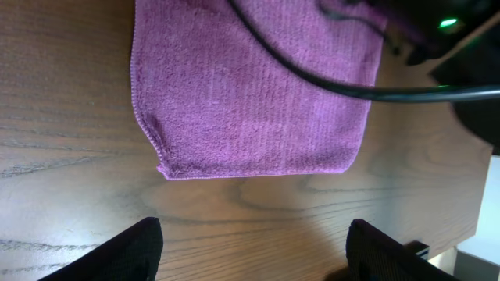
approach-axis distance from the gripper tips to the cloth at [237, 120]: 16.6 cm
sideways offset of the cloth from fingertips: Left 1.4 cm
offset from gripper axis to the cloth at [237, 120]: Left 1.4 cm; down 2.1 cm
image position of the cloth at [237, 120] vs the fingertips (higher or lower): Higher
